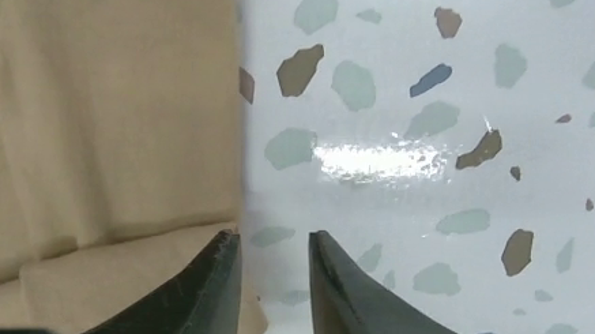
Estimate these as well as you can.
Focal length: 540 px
Where does the tan cloth near <36, 105> sit, left or right, with respect to the gripper? -> left
How much more must the gripper move forward for its fingers to be level with the tan cloth near <36, 105>? -> 5.3 cm
